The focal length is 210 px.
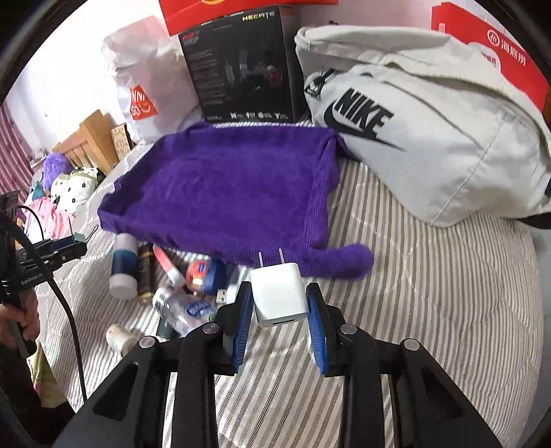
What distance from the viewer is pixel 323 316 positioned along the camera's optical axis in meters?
0.086

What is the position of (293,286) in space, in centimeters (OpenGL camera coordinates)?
(0.7, -2.6, -10.5)

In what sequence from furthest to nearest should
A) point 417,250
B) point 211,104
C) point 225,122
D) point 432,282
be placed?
point 225,122
point 211,104
point 417,250
point 432,282

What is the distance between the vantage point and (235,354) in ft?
0.221

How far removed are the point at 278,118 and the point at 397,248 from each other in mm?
313

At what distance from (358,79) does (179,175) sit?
0.985 ft

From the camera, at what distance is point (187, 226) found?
0.239 m

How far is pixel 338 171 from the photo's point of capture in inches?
9.40

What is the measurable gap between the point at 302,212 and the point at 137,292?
0.676ft

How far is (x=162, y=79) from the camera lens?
0.932 ft

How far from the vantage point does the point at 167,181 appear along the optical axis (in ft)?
0.997

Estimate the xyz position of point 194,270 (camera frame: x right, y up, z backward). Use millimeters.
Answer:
(-82, -34, -188)

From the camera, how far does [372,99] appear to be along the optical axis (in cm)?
18.6

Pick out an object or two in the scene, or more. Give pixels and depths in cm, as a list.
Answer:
- purple cloth (224, 186): 27.1 cm
- charger (279, 296): 10.3 cm

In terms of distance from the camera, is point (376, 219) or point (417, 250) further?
point (376, 219)

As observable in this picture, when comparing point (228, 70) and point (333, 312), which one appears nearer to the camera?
point (333, 312)

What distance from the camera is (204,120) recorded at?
41.6cm

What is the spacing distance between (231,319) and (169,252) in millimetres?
181
